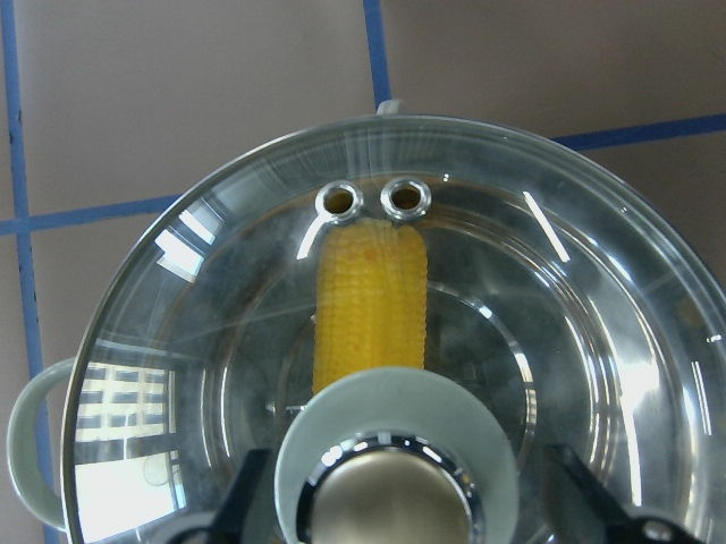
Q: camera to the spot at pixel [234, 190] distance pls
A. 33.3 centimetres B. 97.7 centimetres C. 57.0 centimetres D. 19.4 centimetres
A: D. 19.4 centimetres
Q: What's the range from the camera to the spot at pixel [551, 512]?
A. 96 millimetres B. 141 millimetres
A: B. 141 millimetres
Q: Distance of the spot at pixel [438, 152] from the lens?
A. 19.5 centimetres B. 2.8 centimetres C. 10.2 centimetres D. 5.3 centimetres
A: A. 19.5 centimetres
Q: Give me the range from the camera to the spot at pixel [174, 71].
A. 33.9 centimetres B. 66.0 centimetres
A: A. 33.9 centimetres
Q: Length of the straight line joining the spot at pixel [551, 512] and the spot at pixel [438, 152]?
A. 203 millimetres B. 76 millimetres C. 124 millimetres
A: C. 124 millimetres
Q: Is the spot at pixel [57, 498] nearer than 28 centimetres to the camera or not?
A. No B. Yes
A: B. Yes
